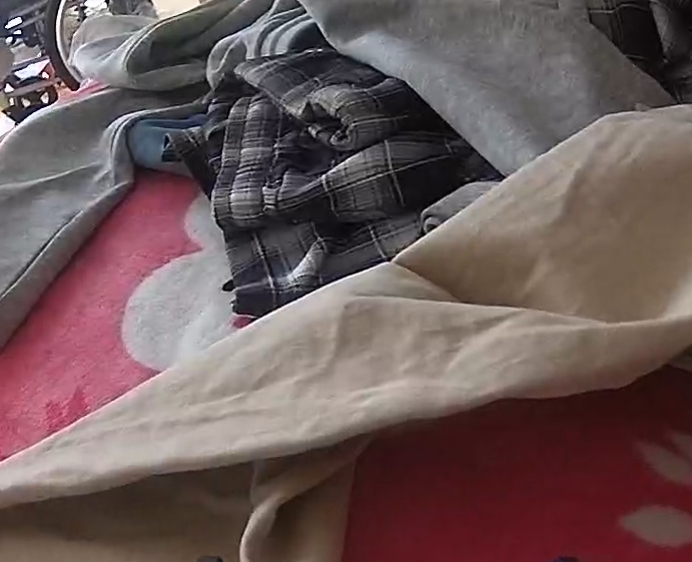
Prompt: What's the depth of the surface at (123, 539) in this frame? Roughly is fine. Spell it out.
Response: Two hundred twenty-six millimetres

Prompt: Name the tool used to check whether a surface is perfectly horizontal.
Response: spirit level

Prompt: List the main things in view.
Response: grey garments, plaid cloth, beige cloth, patterned red fabric, part of a wheel

Prompt: Camera-to-grey sleeve at (18, 222) range? Roughly is fine. Spell it out.
Response: Four hundred forty-one millimetres

Prompt: From the camera's point of view, which is nearer: the surface at (11, 337) or the surface at (138, 74)?
Response: The surface at (11, 337)

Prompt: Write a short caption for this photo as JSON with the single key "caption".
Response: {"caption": "Rumpled clothes in grey, plaid and beige lying on a red patterned fabric"}

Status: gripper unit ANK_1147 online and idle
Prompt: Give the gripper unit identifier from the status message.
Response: ANK_1147

Prompt: Distance of the surface at (53, 276) from the lens? Roughly is fine. Spell it out.
Response: Four hundred fifteen millimetres

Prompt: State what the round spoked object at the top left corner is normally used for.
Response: rolling along the ground

